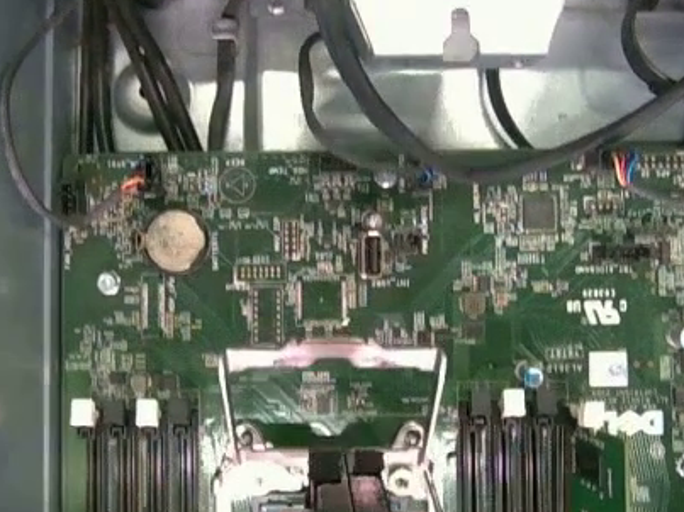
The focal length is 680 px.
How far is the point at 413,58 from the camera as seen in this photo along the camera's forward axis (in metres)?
0.151

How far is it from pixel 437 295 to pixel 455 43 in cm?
10.2

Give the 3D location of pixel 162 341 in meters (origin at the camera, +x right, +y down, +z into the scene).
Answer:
(-0.061, 0.029, 0.227)

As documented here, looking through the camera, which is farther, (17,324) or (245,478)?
(245,478)

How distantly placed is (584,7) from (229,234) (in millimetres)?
154

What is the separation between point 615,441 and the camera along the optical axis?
8.01 inches

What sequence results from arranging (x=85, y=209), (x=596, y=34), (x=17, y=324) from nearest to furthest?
(x=17, y=324)
(x=85, y=209)
(x=596, y=34)

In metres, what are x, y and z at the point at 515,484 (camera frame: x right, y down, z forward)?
(0.057, 0.075, 0.230)

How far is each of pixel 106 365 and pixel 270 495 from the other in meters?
0.070

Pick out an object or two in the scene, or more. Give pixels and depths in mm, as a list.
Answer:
- cpu cover [333,351]: 228 mm

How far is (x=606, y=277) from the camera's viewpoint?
0.234 meters

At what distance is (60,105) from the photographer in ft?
0.734

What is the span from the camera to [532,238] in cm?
23.2

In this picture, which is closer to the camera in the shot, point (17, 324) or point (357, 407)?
point (17, 324)

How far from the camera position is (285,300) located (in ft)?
0.750

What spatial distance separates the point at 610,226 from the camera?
0.766ft

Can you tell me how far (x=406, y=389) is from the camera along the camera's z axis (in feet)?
0.757

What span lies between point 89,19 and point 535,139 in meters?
0.168
